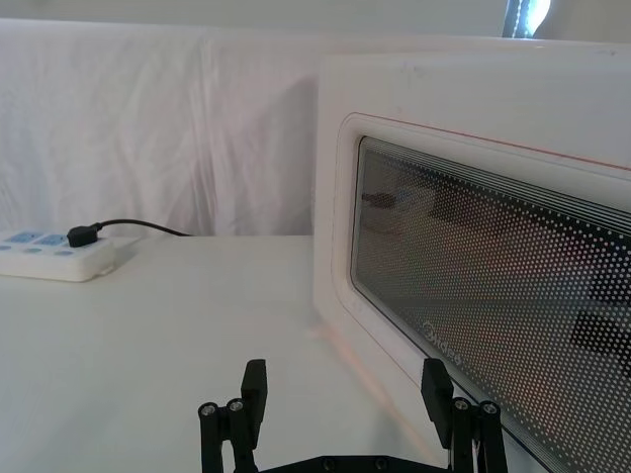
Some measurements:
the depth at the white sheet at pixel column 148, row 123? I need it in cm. 61.5
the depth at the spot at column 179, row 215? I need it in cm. 67.1
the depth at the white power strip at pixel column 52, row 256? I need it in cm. 47.2
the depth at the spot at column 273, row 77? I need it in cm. 60.4
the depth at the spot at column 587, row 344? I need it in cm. 15.9
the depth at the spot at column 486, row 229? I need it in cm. 19.9
